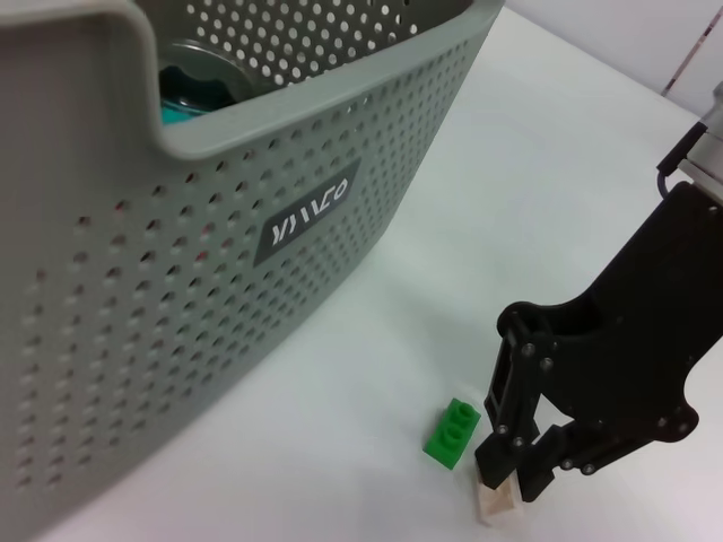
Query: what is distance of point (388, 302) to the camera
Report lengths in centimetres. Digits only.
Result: 36.7
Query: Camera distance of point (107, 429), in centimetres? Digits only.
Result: 21.1
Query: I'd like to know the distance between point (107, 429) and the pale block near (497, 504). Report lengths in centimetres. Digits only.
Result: 16.7
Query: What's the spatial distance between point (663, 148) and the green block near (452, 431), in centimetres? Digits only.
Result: 46.6
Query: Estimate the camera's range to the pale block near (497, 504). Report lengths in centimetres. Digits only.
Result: 29.4
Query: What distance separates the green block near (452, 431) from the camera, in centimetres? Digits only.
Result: 30.7
